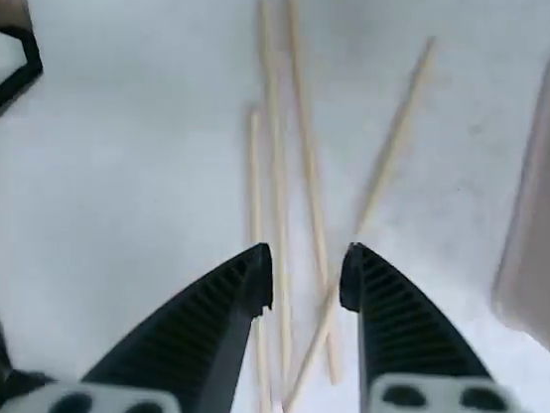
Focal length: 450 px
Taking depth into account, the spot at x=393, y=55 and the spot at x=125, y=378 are 199 mm apart.
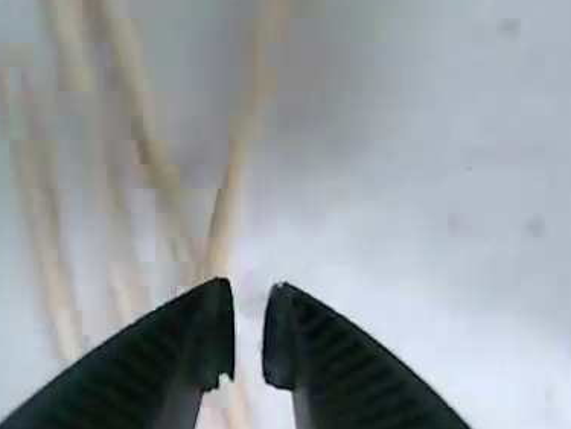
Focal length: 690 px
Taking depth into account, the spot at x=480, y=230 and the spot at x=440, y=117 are 34 mm apart.
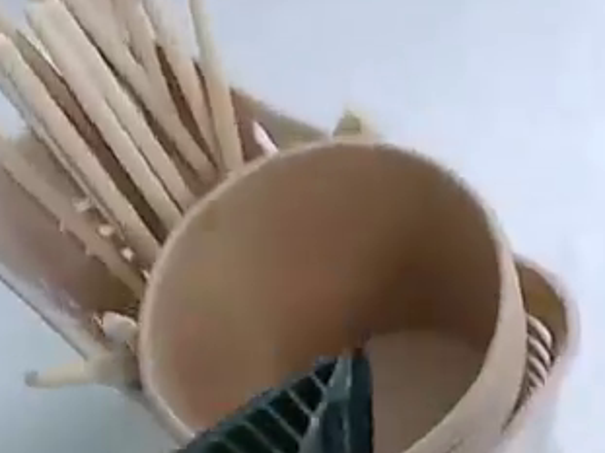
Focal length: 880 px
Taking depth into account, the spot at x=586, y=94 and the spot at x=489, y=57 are 51 mm apart.
